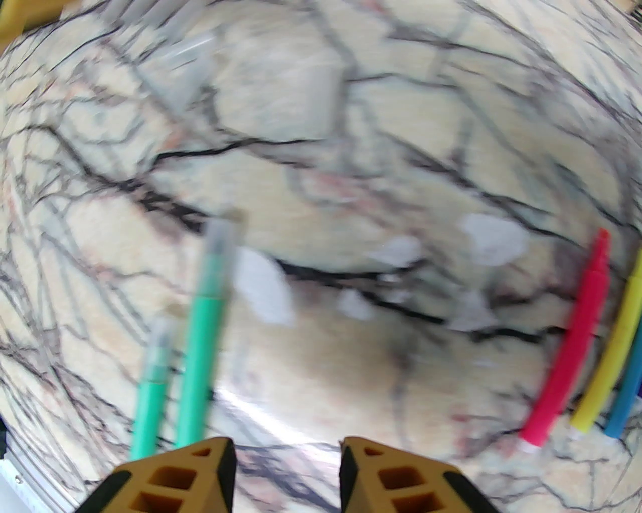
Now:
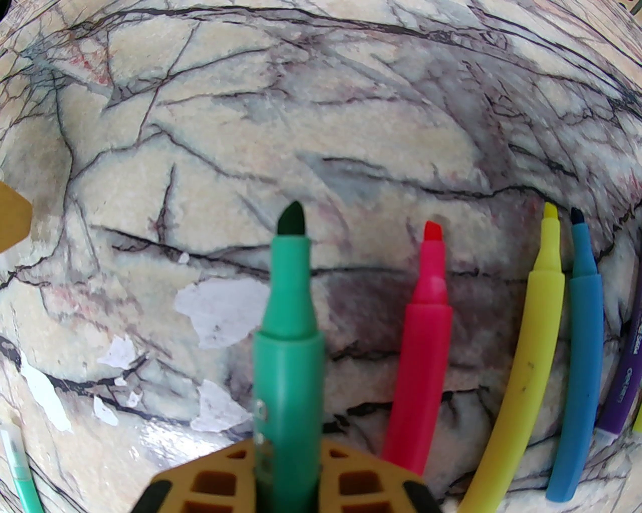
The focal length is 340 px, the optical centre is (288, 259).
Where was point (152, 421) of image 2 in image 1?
[411, 317]
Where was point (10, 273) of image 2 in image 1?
[228, 142]
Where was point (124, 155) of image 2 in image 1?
[418, 88]
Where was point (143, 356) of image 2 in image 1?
[424, 259]
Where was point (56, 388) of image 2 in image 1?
[289, 274]
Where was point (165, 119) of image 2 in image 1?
[458, 79]
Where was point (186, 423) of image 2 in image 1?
[440, 321]
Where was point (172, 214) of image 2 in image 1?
[469, 155]
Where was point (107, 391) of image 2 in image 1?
[367, 285]
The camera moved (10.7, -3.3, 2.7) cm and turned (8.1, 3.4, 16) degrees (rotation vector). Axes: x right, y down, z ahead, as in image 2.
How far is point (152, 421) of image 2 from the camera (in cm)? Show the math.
Match in image 1: (411, 317)
Lens distortion: too large to triangulate
Estimated depth: about 11.2 cm
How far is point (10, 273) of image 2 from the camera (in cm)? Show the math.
Match in image 1: (228, 142)
Lens distortion: too large to triangulate
Estimated depth: about 13.9 cm
